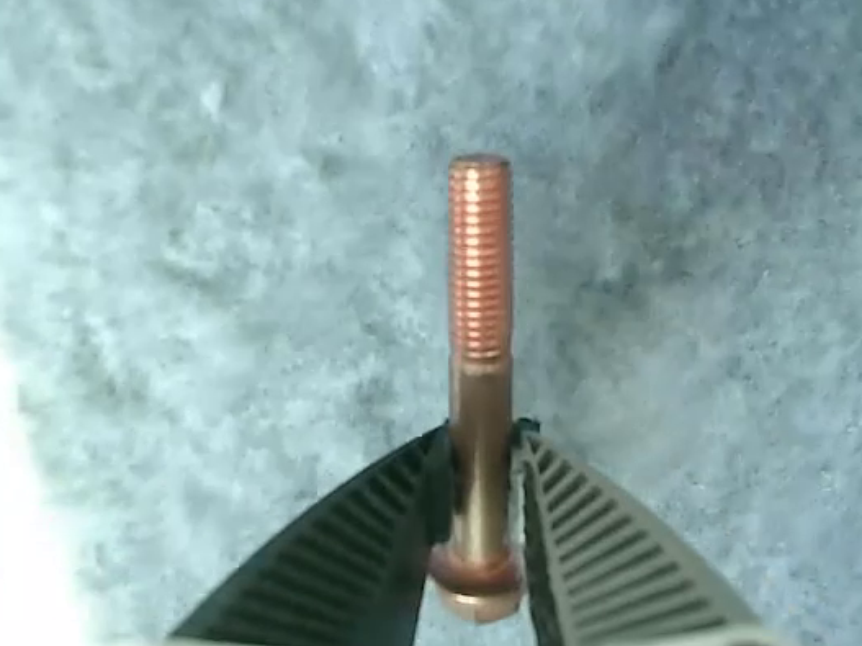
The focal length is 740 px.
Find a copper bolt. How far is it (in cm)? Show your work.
Position in the image: (476, 574)
Opposite edges: (464, 156), (477, 620)
Apparent span = sqrt((477 - 464)^2 + (620 - 156)^2) = 464 px
Physical span ≈ 7.8 cm
Depth = focal length * physical span / apparent span = 740 * 7.8 / 464 = 12.4 cm
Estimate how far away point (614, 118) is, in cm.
13.5
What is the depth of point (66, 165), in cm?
12.2
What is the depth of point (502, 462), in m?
0.126
